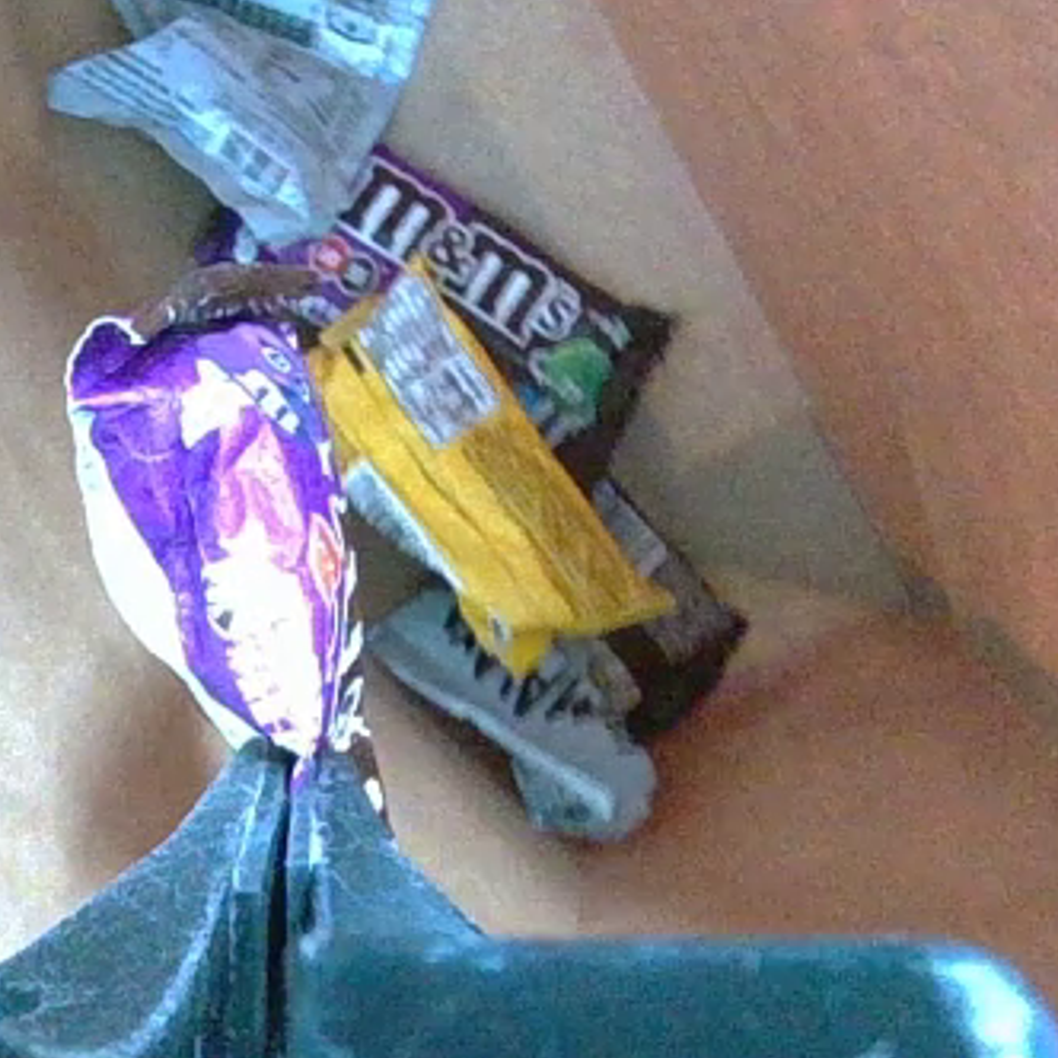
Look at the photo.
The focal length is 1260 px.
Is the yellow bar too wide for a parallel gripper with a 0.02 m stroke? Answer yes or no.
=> Yes
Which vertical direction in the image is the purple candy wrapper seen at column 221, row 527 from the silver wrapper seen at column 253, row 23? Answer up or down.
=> down
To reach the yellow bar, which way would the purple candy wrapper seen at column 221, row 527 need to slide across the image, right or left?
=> right
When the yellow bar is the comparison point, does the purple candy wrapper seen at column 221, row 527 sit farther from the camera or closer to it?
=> closer
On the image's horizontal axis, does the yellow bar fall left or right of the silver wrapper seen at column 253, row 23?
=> right
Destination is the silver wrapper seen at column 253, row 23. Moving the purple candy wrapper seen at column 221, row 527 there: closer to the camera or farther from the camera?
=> farther
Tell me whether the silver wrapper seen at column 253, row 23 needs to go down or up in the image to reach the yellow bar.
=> down
